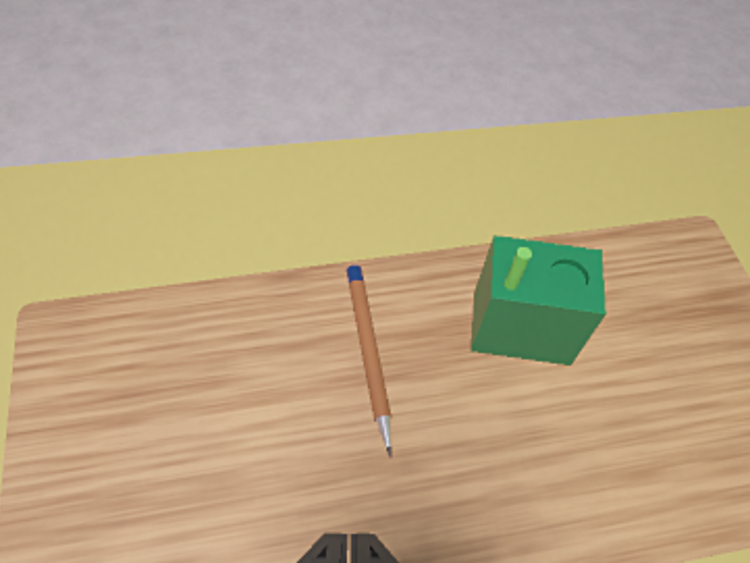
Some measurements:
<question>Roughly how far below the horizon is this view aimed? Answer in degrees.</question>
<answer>55</answer>
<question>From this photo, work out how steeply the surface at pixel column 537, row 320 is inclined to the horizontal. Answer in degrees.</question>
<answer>90</answer>
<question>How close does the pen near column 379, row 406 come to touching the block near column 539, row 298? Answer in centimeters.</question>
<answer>6</answer>
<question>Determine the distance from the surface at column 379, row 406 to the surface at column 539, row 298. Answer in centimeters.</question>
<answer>11</answer>
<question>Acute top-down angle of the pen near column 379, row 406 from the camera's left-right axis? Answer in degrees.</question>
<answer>80</answer>
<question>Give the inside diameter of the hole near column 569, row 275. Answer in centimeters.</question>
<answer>2</answer>
